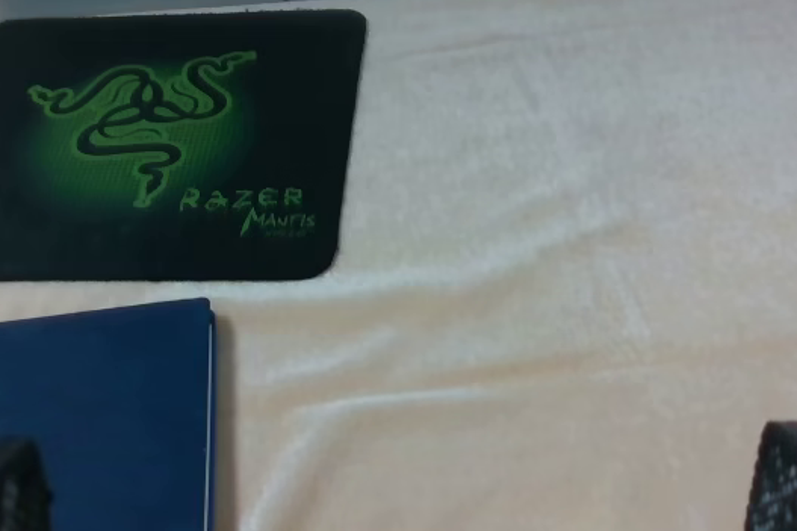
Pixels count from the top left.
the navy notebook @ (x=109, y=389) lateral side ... left
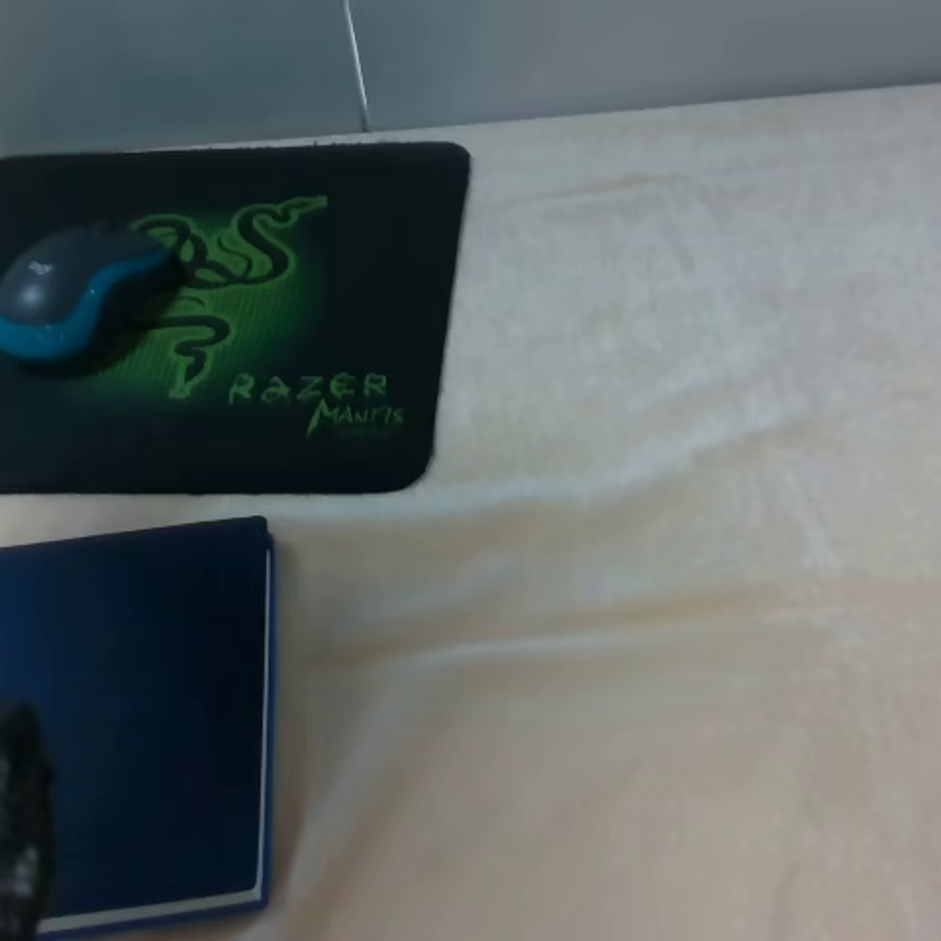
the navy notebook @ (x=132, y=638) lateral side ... left
